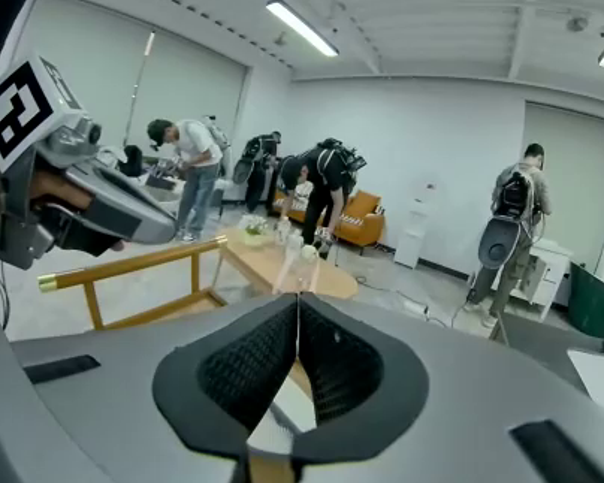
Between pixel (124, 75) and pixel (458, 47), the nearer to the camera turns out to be pixel (458, 47).
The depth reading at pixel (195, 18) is 2.0 m.
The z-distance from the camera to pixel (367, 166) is 3.2 m.
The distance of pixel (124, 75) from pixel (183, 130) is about 1.7 m.
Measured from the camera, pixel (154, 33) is 1.9 m away.
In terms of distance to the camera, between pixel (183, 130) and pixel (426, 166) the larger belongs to pixel (426, 166).
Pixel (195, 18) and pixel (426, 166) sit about 3.9 m from each other.
